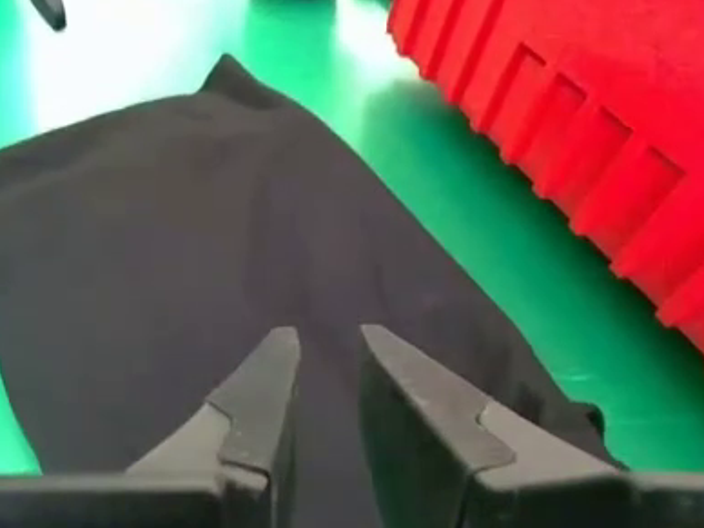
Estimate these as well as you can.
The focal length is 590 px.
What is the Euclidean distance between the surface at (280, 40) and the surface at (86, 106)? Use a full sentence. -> distance from the surface at (280, 40) to the surface at (86, 106) is roughly 18.0 centimeters
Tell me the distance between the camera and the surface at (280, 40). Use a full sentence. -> The distance between the camera and the surface at (280, 40) comes out to 47.1 centimeters.
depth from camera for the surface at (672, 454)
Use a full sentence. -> The surface at (672, 454) appears at a camera distance of 28.3 centimeters.
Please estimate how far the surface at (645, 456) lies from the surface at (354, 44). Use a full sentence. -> A string stretched from the surface at (645, 456) to the surface at (354, 44) would measure 36.7 centimeters.
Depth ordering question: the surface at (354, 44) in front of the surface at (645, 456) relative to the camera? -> no
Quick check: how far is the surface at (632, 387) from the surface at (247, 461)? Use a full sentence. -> A string stretched from the surface at (632, 387) to the surface at (247, 461) would measure 28.8 centimeters.
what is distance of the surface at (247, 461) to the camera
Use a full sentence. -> Measured from the camera, the surface at (247, 461) is 5.9 centimeters away.
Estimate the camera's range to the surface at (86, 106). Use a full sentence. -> The distance between the lens and the surface at (86, 106) is 35.4 centimeters.
